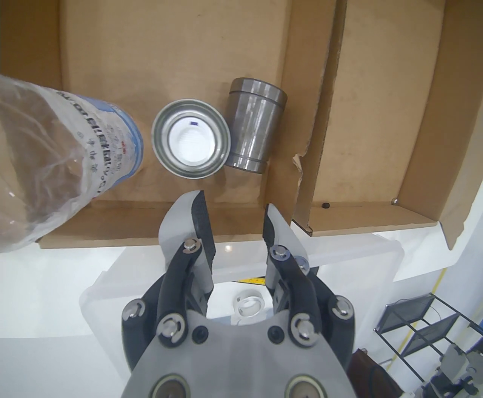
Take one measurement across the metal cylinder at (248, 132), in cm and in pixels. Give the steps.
Physical span ≈ 7.0 cm
Opposite edges: (239, 168), (261, 81)
Span in the image = sqrt((261 - 239)^2 + (168 - 81)^2) = 90 px
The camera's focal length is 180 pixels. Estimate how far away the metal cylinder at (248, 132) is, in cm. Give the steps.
Depth = focal length * physical span / span in the image = 180 * 7.0 / 90 = 14.0 cm
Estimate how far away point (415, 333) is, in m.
1.493
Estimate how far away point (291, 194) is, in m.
0.172
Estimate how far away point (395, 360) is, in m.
2.271
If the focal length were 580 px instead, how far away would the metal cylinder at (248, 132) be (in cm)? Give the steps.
Depth = focal length * physical span / span in the image = 580 * 7.0 / 90 = 45.1 cm
